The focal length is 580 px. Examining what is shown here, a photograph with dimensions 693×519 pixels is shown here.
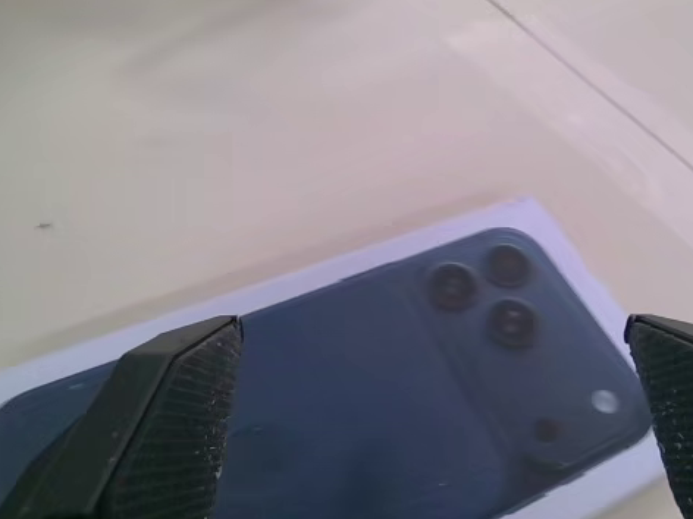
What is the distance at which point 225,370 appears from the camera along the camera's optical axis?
0.306 ft

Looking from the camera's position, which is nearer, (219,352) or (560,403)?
(219,352)

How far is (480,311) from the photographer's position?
7.00 inches

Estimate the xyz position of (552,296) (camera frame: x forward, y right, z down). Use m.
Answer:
(0.185, 0.067, 0.012)

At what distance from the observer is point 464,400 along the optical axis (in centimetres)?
15.7

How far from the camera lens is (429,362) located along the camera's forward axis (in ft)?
0.54

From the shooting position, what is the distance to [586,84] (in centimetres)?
29.5

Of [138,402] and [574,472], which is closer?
[138,402]

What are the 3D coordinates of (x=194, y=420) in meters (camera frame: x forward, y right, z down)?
(0.079, -0.020, 0.022)

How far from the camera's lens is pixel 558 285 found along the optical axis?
0.621 feet

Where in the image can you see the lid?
(320,427)

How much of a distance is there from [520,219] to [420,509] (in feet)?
0.41

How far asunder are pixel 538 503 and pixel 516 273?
7.5 cm

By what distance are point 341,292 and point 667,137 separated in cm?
19.3

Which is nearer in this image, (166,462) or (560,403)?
(166,462)

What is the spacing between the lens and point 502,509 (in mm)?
140

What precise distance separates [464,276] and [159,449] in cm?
13.6

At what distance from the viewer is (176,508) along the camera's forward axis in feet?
0.23
